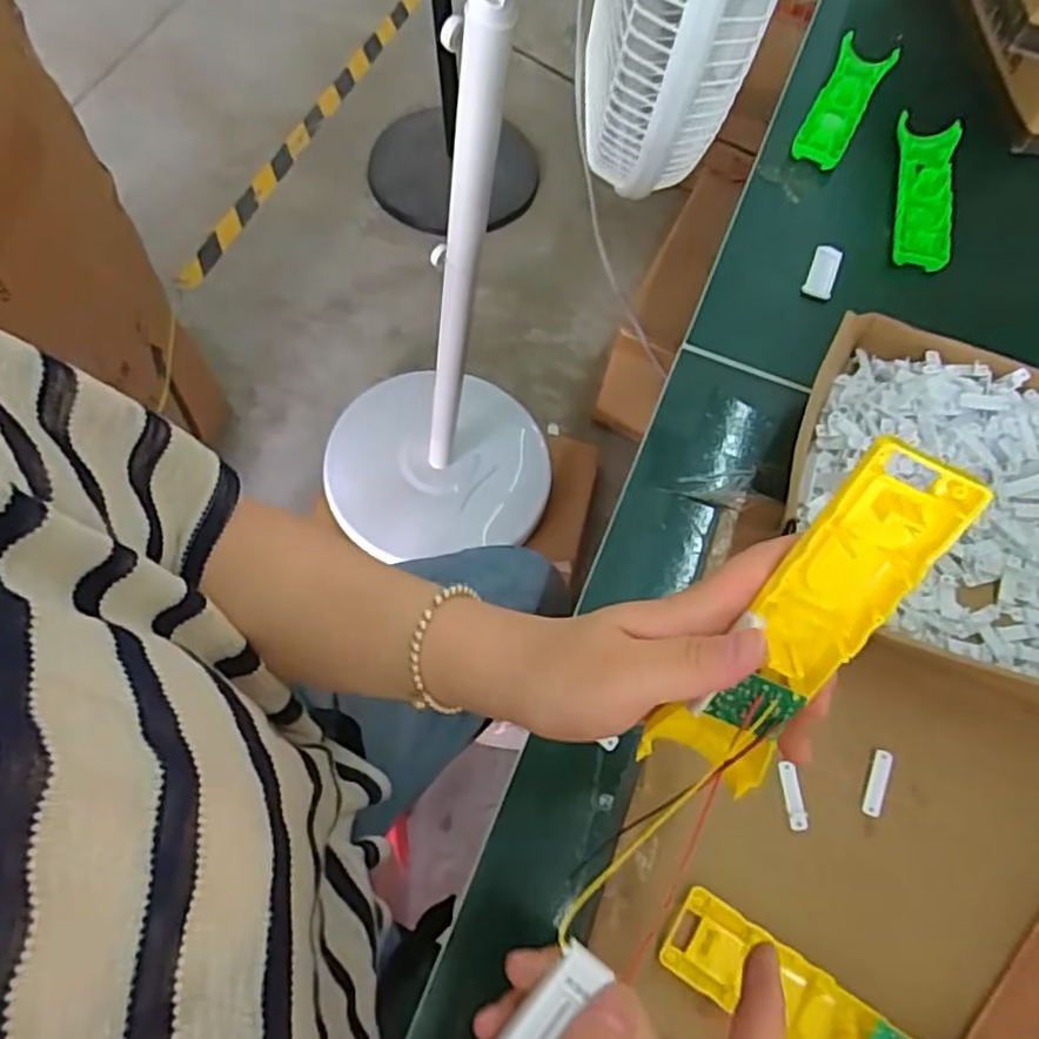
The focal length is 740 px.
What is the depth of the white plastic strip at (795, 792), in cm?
42.5
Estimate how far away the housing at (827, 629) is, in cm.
28.8
